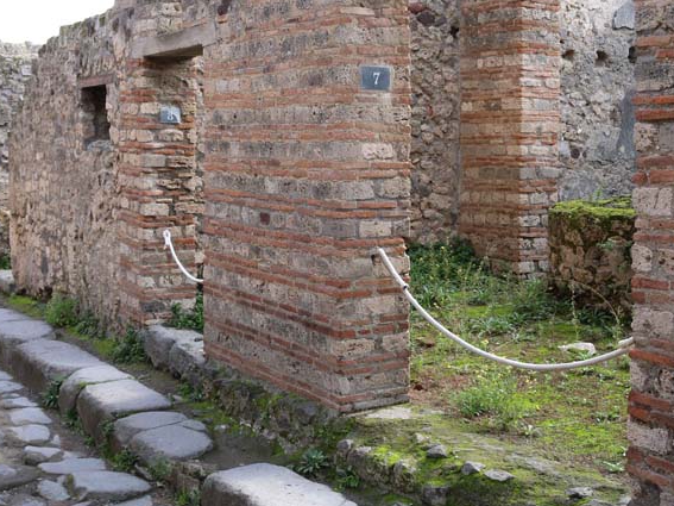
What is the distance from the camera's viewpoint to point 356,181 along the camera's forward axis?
4492 millimetres

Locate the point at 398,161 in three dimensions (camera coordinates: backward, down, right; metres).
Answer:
(-4.65, -0.46, 0.31)

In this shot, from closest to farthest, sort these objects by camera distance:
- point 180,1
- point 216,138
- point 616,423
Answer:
point 616,423 → point 216,138 → point 180,1

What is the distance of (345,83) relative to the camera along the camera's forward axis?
14.6 feet

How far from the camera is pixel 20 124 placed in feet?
30.3

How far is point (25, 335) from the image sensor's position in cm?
749

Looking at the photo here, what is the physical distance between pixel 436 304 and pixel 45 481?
3.27 m

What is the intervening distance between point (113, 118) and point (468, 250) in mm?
3497

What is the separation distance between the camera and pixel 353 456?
430 centimetres

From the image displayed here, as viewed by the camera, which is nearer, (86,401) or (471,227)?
(86,401)

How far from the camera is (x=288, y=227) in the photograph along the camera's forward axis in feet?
15.9

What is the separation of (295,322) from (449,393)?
36.2 inches

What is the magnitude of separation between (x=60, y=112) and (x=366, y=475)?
5.30 m

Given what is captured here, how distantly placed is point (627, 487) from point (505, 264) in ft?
15.8

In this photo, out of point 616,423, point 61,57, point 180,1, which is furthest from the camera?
point 61,57

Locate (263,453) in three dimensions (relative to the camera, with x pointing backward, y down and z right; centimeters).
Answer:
(-487, 104, -39)

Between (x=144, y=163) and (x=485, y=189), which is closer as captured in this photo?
(x=144, y=163)

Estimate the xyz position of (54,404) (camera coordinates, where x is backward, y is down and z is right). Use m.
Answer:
(-6.25, 1.03, -1.94)

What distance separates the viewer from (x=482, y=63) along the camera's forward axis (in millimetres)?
8397

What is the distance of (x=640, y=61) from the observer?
3.13 meters

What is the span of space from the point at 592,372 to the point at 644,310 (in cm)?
237

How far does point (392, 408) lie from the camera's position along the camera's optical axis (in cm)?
464

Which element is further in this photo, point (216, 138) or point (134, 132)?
point (134, 132)
